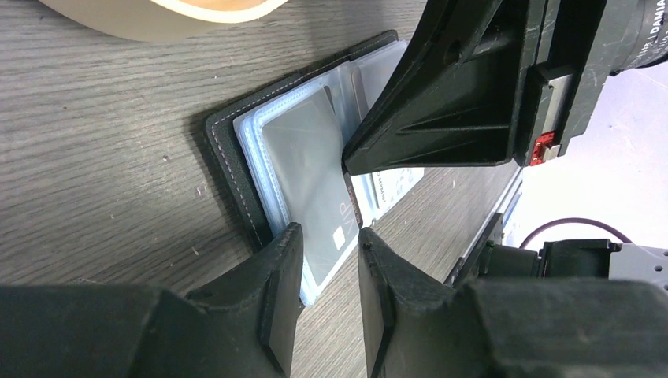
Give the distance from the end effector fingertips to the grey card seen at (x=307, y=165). It's 3.2 centimetres.
